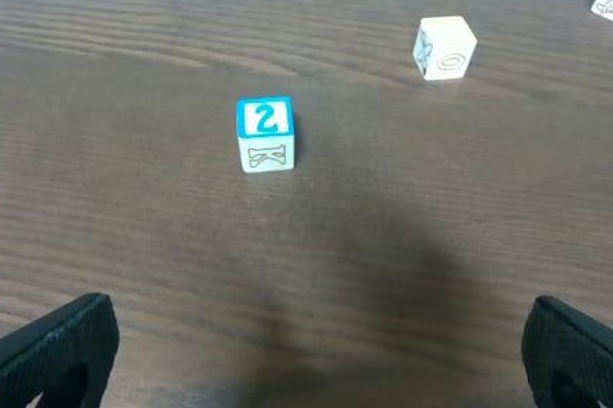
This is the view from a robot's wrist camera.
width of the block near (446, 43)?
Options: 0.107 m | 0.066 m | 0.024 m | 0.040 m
0.040 m
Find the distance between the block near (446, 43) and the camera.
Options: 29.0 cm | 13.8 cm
29.0 cm
